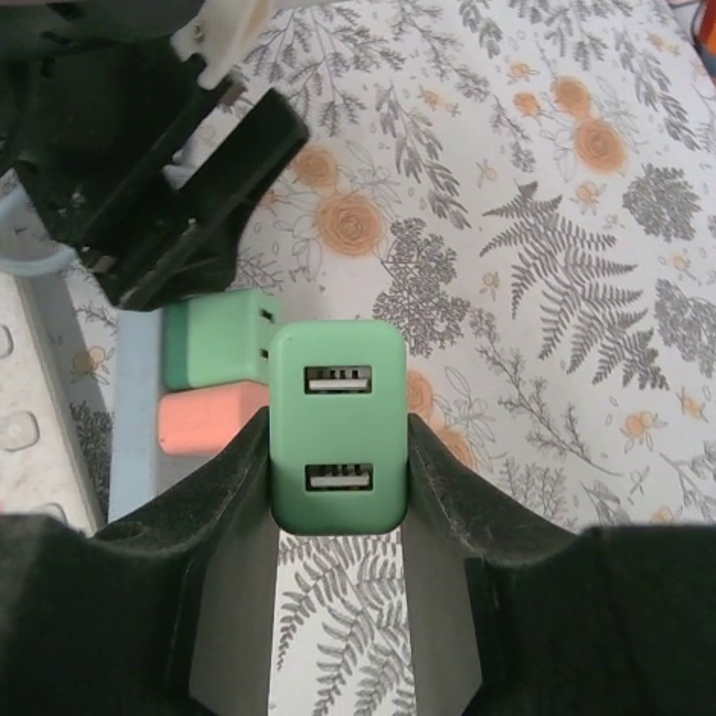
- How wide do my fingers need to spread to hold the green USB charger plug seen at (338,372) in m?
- Looks like 0.025 m.
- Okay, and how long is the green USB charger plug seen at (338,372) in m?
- I'd guess 0.041 m.
